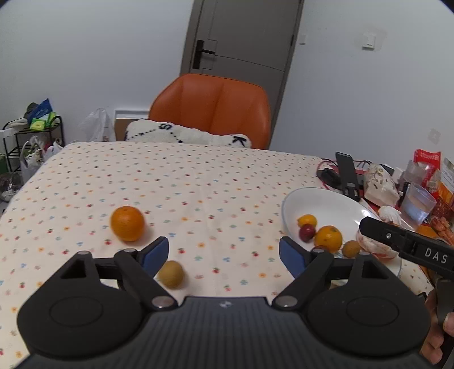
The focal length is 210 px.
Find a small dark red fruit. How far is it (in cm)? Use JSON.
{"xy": [308, 230], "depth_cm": 26.5}
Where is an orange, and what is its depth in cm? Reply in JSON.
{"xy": [126, 219], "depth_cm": 21.1}
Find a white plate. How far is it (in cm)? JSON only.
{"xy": [331, 208], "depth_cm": 33.1}
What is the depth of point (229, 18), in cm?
122.7
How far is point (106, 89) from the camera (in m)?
1.336
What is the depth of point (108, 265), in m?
0.086
